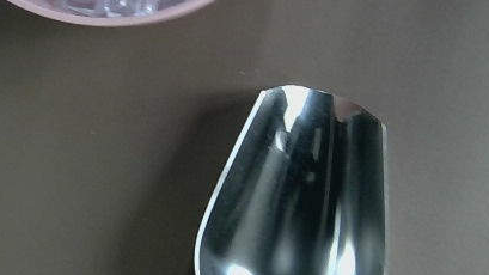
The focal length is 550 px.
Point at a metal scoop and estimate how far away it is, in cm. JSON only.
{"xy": [292, 240], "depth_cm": 30.7}
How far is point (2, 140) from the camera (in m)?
0.349
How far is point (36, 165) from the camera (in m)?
0.346
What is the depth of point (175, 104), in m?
0.337
